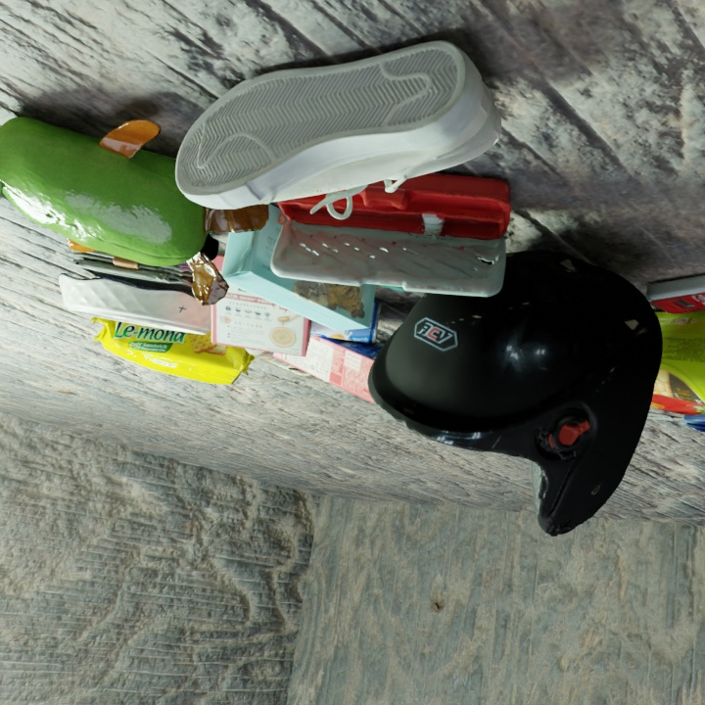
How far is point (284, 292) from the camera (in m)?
0.883
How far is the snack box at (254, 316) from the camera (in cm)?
101.5
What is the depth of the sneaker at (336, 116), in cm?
63.3
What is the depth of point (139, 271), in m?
1.028
